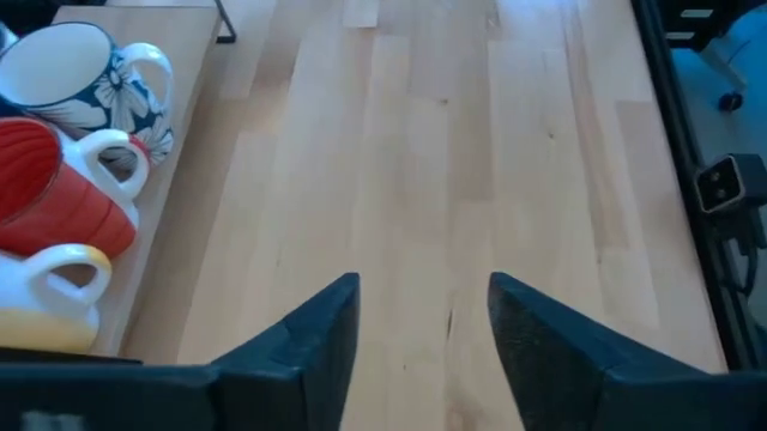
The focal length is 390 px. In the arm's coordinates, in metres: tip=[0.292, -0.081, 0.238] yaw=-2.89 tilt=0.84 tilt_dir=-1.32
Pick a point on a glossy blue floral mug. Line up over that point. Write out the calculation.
Glossy blue floral mug: pixel (73, 84)
Going straight down, the gripper lands at: (401, 378)
Offset right in the picture ≈ -0.236 m
Offset up in the picture ≈ 0.182 m
Picture right, in the arm's axes = (cos(yaw), sin(yaw)) = (cos(-2.89), sin(-2.89)) = (-0.969, -0.249)
Picture up, in the arm's axes = (-sin(yaw), cos(yaw)) = (0.249, -0.969)
Move = offset right * picture right + offset up * picture up = -0.236 * (-0.969, -0.249) + 0.182 * (0.249, -0.969) = (0.274, -0.118) m
New position = tip + move = (0.292, -0.081) + (0.274, -0.118) = (0.566, -0.199) m
Distance to move = sqrt(0.274^2 + (-0.118)^2) = 0.298 m
Lined up before moving (within 0.02 m)? 0.298 >= 0.02, so no
